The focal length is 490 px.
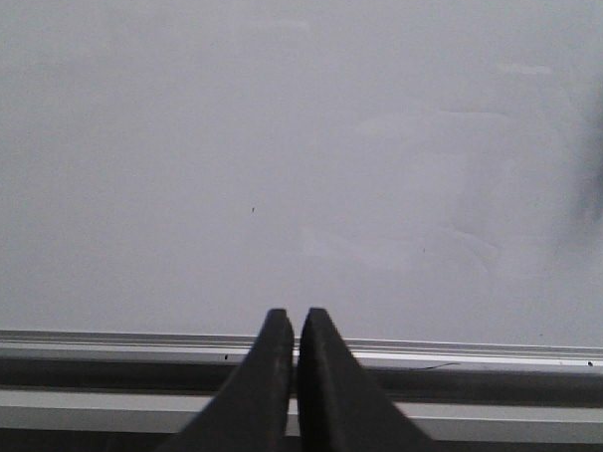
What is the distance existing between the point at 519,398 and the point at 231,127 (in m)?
0.25

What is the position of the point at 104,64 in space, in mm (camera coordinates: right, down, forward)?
(-98, -80, 242)

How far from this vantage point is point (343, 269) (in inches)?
11.07

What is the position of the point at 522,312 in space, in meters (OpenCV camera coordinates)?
(0.130, 0.050, 0.295)

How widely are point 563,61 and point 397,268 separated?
5.44 inches

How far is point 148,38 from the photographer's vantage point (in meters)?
0.24

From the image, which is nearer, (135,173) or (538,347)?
(135,173)

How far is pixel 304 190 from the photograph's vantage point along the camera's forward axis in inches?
10.64

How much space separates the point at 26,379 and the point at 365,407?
295mm

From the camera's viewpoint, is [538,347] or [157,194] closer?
[157,194]

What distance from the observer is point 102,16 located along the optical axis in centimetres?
23.3

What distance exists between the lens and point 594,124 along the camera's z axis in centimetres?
26.4

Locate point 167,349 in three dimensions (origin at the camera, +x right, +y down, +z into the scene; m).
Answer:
(-0.079, 0.073, 0.295)

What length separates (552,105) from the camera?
260mm

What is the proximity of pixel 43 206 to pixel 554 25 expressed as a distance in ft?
0.92

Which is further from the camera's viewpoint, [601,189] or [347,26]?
[601,189]

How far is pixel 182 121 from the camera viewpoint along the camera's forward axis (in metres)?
0.26

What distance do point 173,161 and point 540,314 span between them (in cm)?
22.9

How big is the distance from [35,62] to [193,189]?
0.322 ft

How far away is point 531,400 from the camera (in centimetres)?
32.6

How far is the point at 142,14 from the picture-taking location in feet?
0.77
